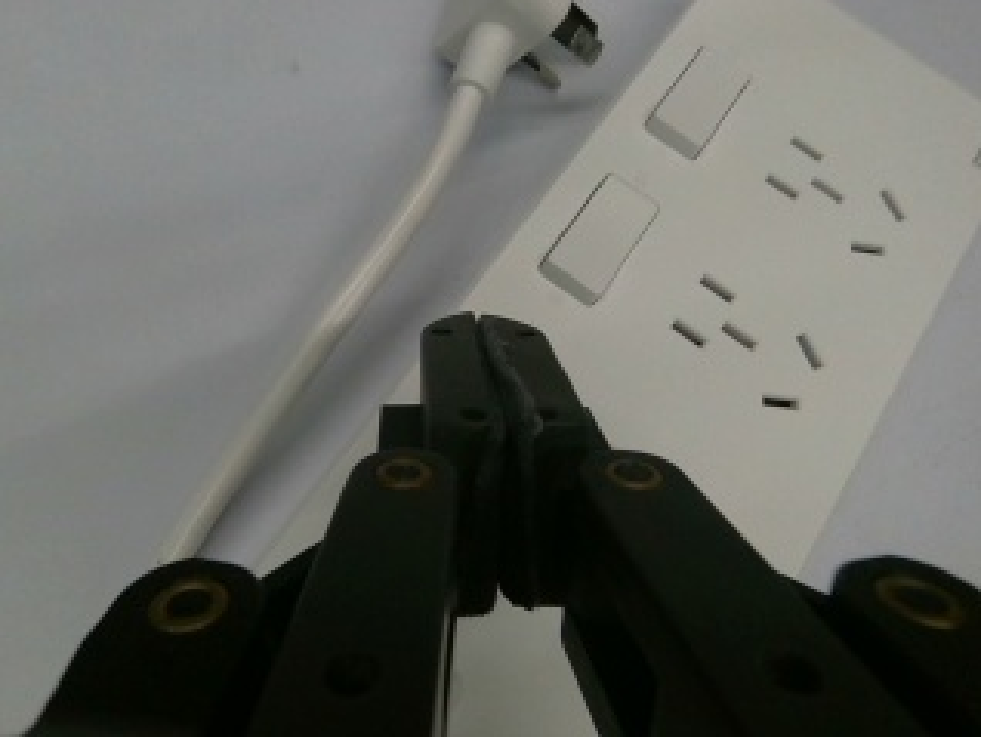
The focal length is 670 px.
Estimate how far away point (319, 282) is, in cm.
15.9
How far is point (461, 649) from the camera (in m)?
0.117
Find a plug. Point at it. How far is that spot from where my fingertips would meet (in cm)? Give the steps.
Where the fingertips would meet: at (491, 379), depth ≈ 11.2 cm
Plug: at (492, 32), depth ≈ 15.3 cm
Forward = object depth - fingertip depth = 15.3 - 11.2 = 4.1 cm
Right of the fingertips ≈ 0.4 cm
Down from the fingertips ≈ -7.9 cm
Total distance = sqrt(forward^2 + right^2 + down^2) = sqrt(4.1^2 + 0.4^2 + (-7.9)^2) = 8.9 cm
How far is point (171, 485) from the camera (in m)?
0.144
